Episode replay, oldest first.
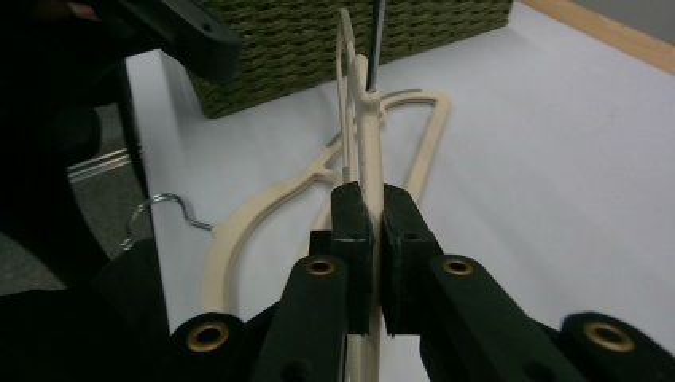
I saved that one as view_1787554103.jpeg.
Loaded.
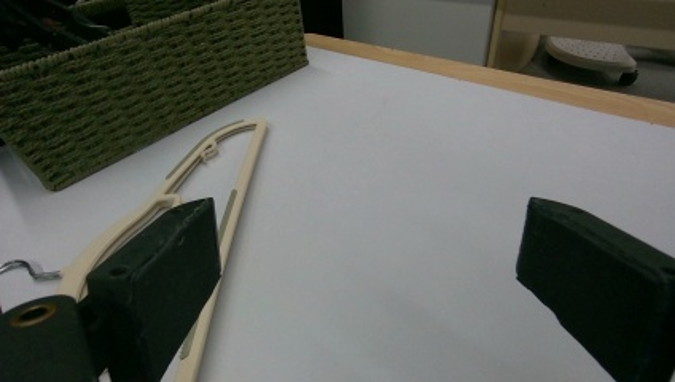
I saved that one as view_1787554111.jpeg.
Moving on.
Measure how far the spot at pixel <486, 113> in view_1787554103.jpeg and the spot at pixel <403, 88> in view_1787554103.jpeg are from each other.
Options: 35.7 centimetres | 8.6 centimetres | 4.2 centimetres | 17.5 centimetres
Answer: 8.6 centimetres
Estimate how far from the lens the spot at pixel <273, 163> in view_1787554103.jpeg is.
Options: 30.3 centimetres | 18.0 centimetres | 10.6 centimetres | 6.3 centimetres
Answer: 30.3 centimetres
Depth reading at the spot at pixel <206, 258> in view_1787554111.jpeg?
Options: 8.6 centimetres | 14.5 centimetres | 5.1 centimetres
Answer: 8.6 centimetres
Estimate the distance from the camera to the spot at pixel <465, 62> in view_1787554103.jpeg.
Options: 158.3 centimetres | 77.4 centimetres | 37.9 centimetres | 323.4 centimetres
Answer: 37.9 centimetres
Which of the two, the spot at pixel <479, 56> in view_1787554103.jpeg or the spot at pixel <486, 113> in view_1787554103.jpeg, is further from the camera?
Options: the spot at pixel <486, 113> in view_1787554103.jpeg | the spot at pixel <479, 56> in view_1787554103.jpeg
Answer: the spot at pixel <479, 56> in view_1787554103.jpeg
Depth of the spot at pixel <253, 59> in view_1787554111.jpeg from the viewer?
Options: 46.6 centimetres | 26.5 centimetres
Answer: 46.6 centimetres
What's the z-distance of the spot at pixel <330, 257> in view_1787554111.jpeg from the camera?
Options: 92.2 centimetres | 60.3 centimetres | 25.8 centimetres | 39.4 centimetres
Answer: 25.8 centimetres
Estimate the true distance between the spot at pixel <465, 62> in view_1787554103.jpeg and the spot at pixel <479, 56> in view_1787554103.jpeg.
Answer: 2.1 centimetres
